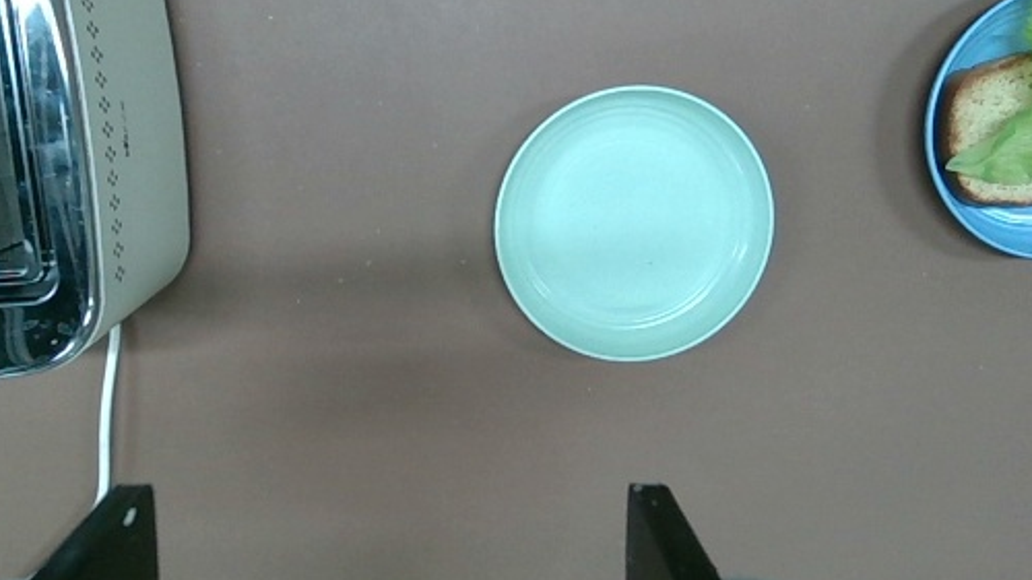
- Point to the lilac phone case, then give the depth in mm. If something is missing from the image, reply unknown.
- unknown
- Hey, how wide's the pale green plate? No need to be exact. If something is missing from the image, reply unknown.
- The pale green plate has a width of 200 millimeters.
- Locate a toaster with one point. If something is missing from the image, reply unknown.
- (118, 126)
